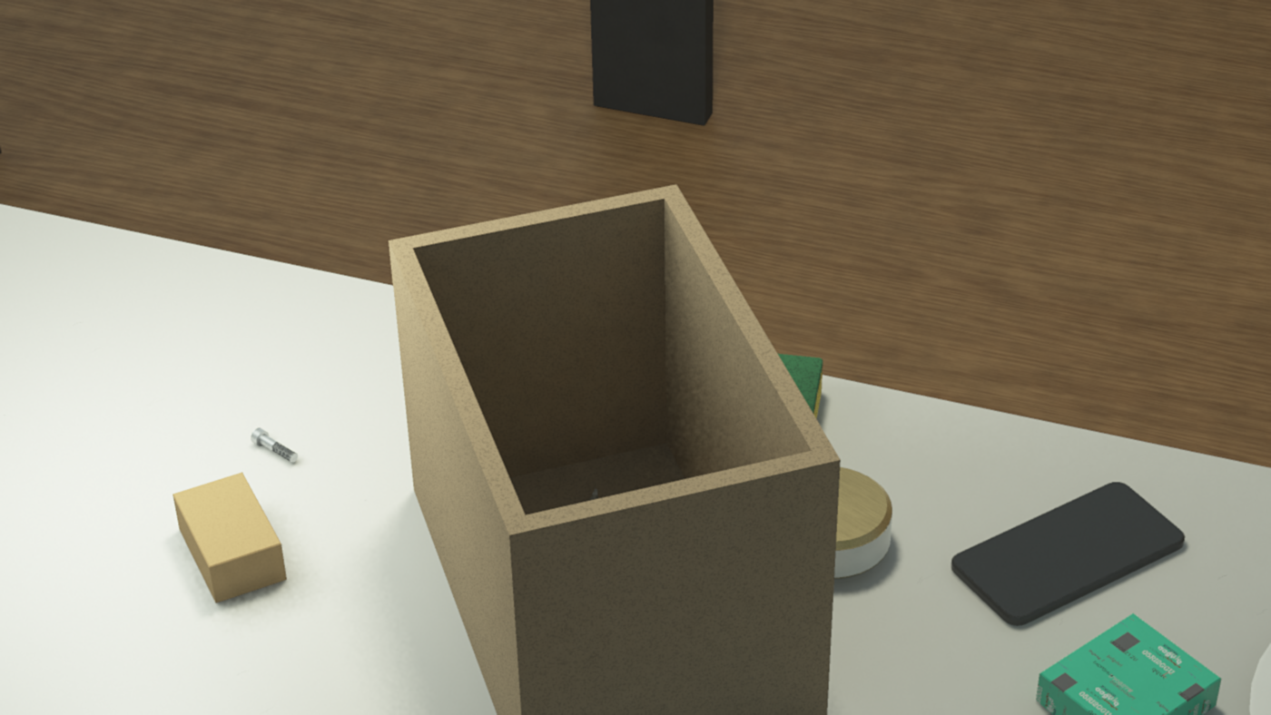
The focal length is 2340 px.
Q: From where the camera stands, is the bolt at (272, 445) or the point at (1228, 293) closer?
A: The bolt at (272, 445).
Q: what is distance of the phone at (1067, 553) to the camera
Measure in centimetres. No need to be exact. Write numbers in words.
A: One hundred sixty centimetres.
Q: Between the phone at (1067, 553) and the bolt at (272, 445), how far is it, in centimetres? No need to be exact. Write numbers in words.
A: Fifty-seven centimetres.
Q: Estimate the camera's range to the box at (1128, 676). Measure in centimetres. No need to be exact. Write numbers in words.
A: One hundred forty-nine centimetres.
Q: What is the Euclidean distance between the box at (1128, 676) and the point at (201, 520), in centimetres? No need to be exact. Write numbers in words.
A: Sixty-three centimetres.
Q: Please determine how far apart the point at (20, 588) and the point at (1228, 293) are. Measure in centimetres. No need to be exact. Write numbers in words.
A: Two hundred five centimetres.
